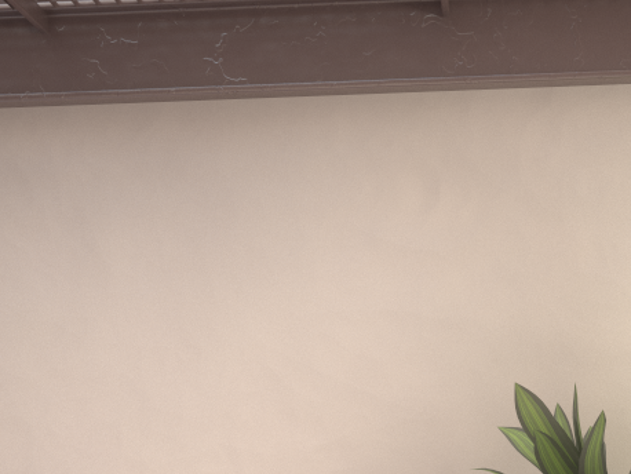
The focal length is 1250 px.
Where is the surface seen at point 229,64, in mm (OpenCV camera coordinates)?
(-181, -355, 2905)

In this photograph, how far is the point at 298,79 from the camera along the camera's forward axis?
2878 millimetres

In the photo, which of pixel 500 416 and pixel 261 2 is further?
pixel 261 2

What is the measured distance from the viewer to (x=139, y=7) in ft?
9.62

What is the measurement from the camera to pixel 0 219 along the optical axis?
2936mm

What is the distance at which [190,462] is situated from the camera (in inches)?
110

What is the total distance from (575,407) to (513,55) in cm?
80

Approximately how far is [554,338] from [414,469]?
1.37ft

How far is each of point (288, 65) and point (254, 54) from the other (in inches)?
3.1

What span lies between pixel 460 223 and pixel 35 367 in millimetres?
999

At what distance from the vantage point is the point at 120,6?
2926 mm

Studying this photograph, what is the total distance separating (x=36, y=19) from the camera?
290cm

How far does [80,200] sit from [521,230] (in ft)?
3.19

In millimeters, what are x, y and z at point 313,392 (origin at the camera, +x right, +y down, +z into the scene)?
(-7, 335, 2777)

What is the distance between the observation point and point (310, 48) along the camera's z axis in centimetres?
288

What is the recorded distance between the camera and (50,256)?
2.91m

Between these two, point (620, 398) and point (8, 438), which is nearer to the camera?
point (620, 398)

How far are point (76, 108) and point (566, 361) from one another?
1211mm

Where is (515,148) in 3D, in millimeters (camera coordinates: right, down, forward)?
(432, -184, 2805)

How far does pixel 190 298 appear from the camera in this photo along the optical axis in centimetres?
285
